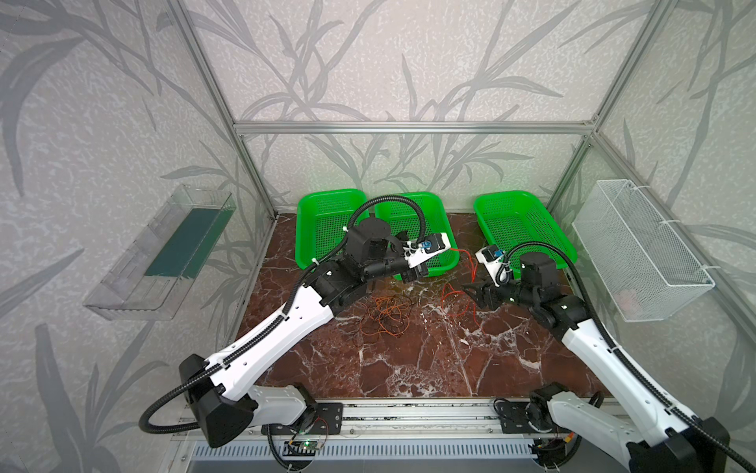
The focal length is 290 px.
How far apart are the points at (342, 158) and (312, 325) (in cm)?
75.2
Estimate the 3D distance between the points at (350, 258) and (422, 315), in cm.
51.6
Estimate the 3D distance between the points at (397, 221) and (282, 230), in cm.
46.9
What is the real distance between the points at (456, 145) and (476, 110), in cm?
13.6
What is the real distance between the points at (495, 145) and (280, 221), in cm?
90.3
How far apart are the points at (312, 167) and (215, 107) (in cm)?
34.6
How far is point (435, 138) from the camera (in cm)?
102.8
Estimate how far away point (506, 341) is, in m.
0.889
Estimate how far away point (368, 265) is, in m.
0.527
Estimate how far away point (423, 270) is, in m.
0.570
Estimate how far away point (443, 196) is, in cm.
123.5
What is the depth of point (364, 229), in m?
0.487
